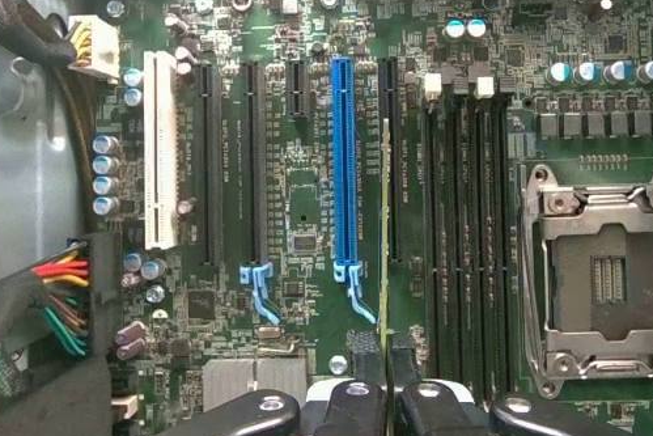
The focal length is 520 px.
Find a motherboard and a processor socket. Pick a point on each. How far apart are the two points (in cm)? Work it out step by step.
Motherboard: pixel (444, 153), depth ≈ 23.1 cm
Processor socket: pixel (610, 265), depth ≈ 22.7 cm
Difference in the image plane ≈ 8.8 cm
Depth difference = 23.1 - 22.7 = 0.4 cm
Distance = √(difference in the image plane² + depth difference²) = √(8.8² + 0.4²) = 8.8 cm
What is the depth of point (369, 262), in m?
0.232
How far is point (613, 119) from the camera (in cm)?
22.5
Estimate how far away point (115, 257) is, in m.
0.225
